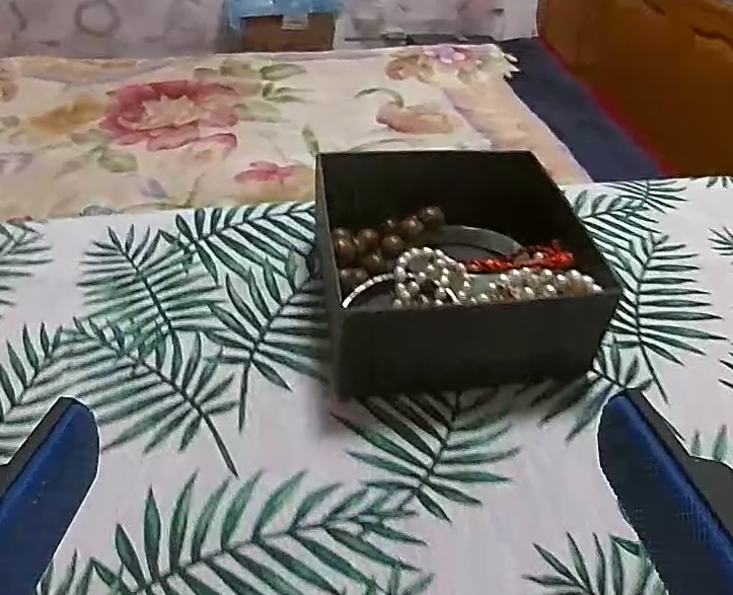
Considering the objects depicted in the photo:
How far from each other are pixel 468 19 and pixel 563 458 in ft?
6.977

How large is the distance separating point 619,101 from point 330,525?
6.307 ft

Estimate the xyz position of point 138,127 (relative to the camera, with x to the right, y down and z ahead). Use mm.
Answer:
(-418, -305, 1057)

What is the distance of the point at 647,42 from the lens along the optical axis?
63.97 inches

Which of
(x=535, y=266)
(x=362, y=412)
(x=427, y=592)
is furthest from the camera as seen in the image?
(x=535, y=266)

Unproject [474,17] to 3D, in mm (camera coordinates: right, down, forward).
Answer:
(402, -1005, 2078)

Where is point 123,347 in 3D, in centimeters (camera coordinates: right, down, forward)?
(-12.1, 2.7, 29.5)

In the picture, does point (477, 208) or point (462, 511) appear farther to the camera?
point (477, 208)

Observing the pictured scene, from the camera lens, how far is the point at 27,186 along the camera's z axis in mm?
879

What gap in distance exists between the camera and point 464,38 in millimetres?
2106

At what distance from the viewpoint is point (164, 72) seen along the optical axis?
1.230m

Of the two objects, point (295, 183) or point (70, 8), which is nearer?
point (295, 183)

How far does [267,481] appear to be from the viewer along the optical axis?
0.247 metres

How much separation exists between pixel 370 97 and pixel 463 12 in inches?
43.58

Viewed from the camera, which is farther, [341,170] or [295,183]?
[295,183]

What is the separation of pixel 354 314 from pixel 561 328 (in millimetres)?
95

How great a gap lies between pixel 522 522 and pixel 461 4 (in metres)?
2.147

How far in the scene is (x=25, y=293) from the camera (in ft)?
1.033

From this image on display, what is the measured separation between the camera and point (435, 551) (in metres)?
0.227

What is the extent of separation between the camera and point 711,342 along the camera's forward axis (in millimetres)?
319

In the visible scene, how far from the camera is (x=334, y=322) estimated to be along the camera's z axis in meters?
0.279

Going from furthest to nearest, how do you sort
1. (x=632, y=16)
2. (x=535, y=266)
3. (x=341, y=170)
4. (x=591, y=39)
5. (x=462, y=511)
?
1. (x=591, y=39)
2. (x=632, y=16)
3. (x=341, y=170)
4. (x=535, y=266)
5. (x=462, y=511)

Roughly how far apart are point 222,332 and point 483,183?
0.559 feet
